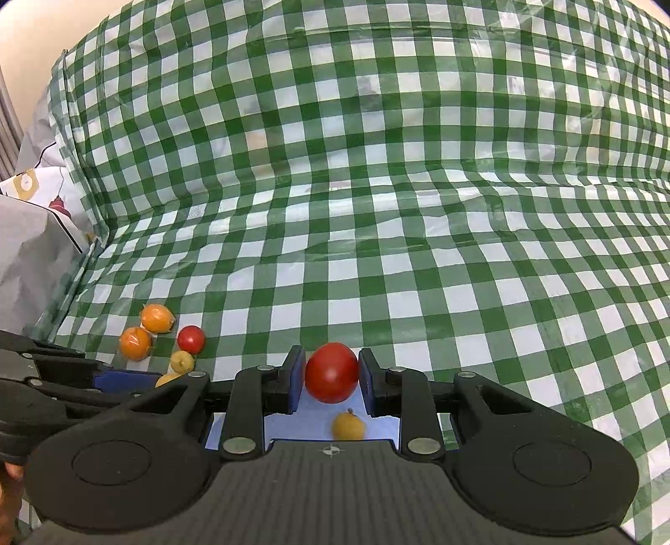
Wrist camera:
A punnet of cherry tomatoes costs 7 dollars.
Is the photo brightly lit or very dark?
The photo is brightly lit.

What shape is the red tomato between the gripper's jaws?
Round

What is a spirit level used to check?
A spirit level is used to check whether a surface is perfectly horizontal or vertical.

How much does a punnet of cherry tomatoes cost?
A punnet of cherry tomatoes costs 7 dollars.

Could you check which is nearer to the camera, the red tomato at column 332, row 372 or point column 425, row 353?
The red tomato at column 332, row 372.

So how far away from us is point column 125, row 233 in this picture in inches?
19.5 inches.

Which sits in front relative to the camera, point column 109, row 377 or the small yellow fruit at column 349, row 426?
Point column 109, row 377.

Does the camera see point column 368, row 164 from a shorter distance than point column 475, row 226?
No.

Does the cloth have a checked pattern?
Yes, the cloth has a checked pattern.

